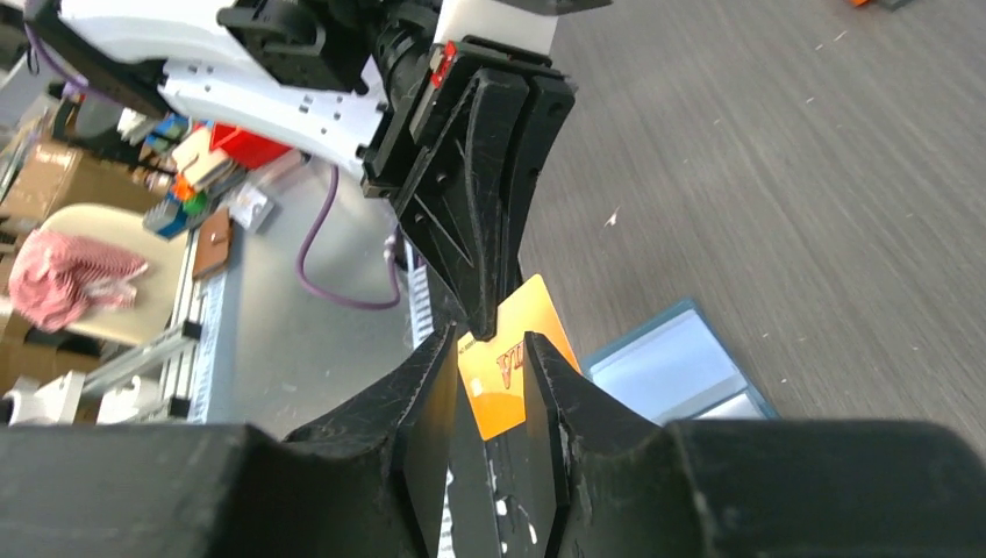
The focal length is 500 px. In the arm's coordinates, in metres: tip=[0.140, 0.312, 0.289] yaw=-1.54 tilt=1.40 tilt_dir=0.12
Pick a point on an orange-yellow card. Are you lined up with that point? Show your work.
Orange-yellow card: pixel (491, 360)
Spot straight below the gripper: (671, 463)
Offset right in the picture ≈ -0.045 m
Offset up in the picture ≈ 0.026 m
Picture right, in the arm's axes = (cos(yaw), sin(yaw)) = (cos(-1.54), sin(-1.54)) = (0.031, -1.000)
Picture up, in the arm's axes = (-sin(yaw), cos(yaw)) = (1.000, 0.031)
Move = offset right * picture right + offset up * picture up = -0.045 * (0.031, -1.000) + 0.026 * (1.000, 0.031) = (0.025, 0.046) m
New position = tip + move = (0.140, 0.312) + (0.025, 0.046) = (0.165, 0.358) m
Length of the move = sqrt(0.025^2 + 0.046^2) = 0.052 m
Lined up (within 0.02 m)? 0.052 >= 0.02, so no
